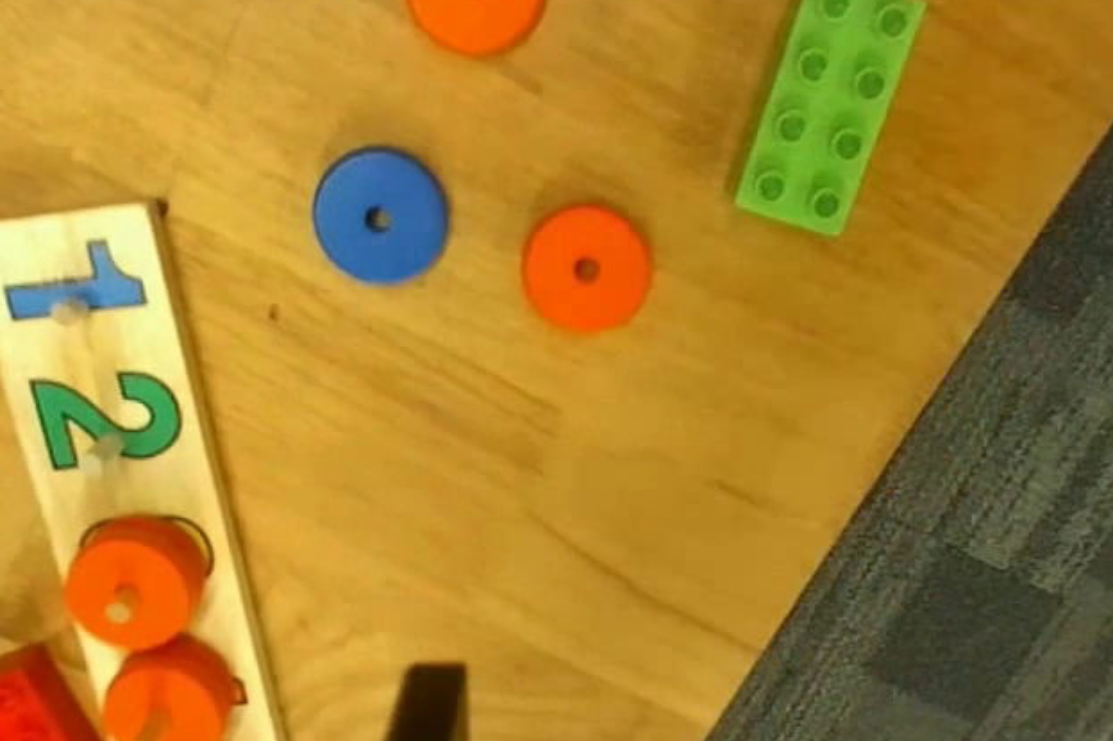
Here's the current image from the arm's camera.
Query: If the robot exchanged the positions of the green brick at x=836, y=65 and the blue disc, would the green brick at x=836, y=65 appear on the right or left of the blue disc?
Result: Left
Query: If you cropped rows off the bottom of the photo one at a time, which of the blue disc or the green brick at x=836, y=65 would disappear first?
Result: The blue disc
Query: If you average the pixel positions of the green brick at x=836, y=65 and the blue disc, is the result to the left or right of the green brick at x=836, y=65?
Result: Left
